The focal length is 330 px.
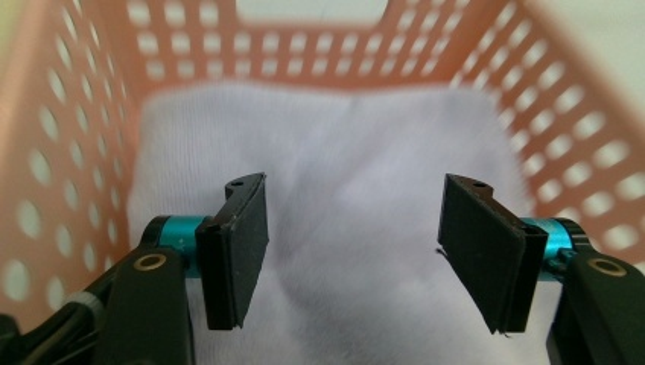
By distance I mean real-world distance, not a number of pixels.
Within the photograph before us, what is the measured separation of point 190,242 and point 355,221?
102 millimetres

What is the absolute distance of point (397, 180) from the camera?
0.180 metres

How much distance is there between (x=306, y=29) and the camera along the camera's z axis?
0.581 ft

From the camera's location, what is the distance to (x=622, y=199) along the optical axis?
0.437ft

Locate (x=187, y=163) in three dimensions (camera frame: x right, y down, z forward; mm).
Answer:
(-68, -10, 165)

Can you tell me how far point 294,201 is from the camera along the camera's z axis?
168 mm

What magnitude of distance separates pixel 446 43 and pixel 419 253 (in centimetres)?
13.0

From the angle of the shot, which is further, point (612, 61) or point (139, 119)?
point (612, 61)

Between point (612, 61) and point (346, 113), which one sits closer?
point (346, 113)

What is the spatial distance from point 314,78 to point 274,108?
38mm

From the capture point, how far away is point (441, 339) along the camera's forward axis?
149mm

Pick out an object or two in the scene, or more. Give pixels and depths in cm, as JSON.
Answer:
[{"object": "folded white towel", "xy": [343, 175], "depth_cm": 17.6}]

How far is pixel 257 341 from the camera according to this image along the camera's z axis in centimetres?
13.9

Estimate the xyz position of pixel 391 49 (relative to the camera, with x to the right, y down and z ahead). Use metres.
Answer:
(0.042, -0.081, 0.199)

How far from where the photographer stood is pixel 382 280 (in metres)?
0.158

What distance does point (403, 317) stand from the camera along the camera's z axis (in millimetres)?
152

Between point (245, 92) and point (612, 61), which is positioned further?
point (612, 61)

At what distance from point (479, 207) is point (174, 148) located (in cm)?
14.4
